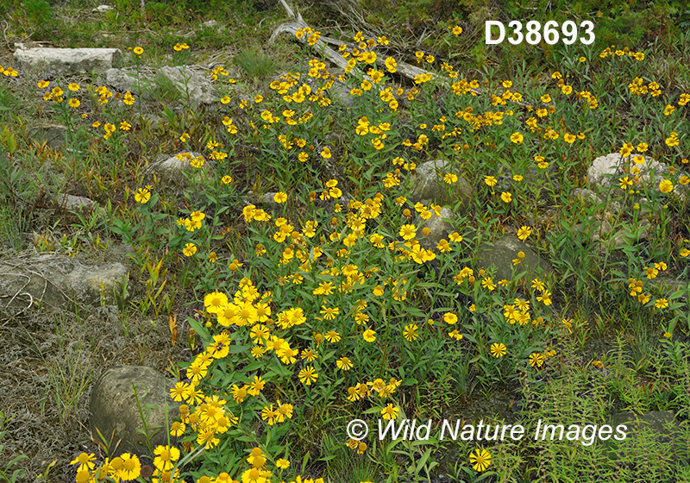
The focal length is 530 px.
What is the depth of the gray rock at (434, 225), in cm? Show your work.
Endpoints: (433, 212), (433, 249)
True size ≈ 26.3 cm
Size in the image = 249 − 212 = 37 px
Depth = focal length × true size ÷ size in the image = 530 × 26.3 ÷ 37 = 376.7 cm
